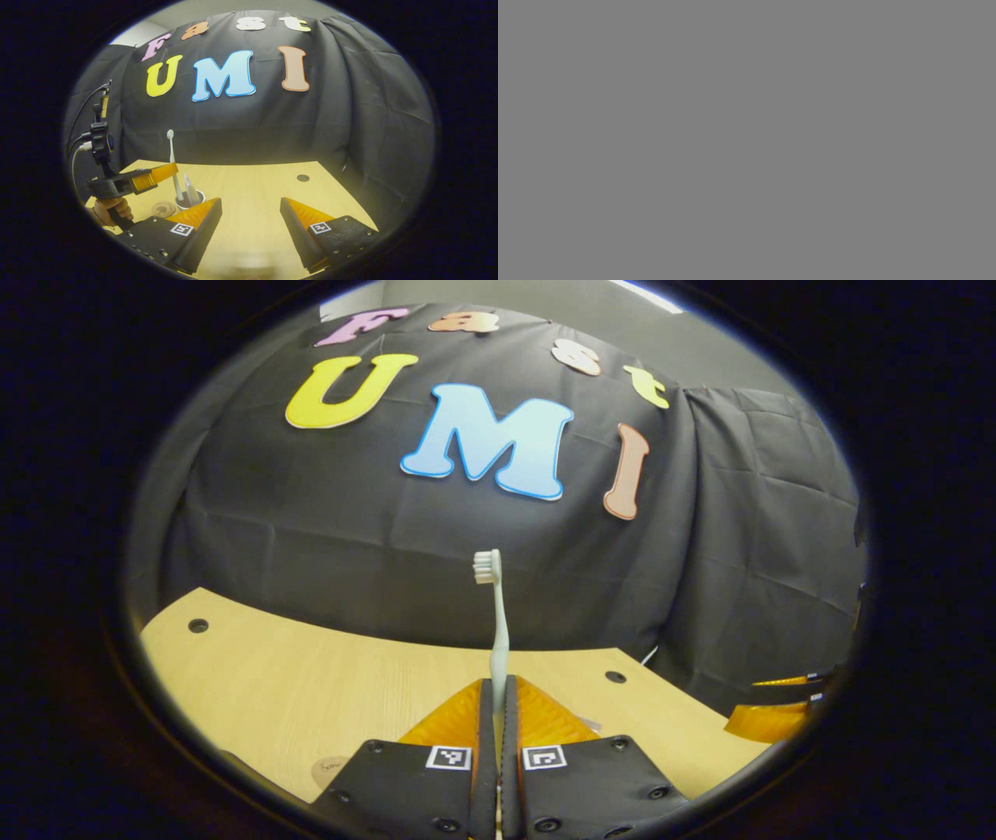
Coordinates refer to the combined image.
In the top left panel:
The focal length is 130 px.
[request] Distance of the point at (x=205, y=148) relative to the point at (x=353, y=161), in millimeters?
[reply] 883 millimeters.
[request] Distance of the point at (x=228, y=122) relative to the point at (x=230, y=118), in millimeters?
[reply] 20 millimeters.
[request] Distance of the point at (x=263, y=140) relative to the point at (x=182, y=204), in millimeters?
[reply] 502 millimeters.
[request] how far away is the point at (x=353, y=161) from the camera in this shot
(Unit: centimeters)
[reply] 55.3 centimeters.
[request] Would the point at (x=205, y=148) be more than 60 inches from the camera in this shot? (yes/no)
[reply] No.
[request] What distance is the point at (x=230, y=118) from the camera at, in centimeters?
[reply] 62.5 centimeters.
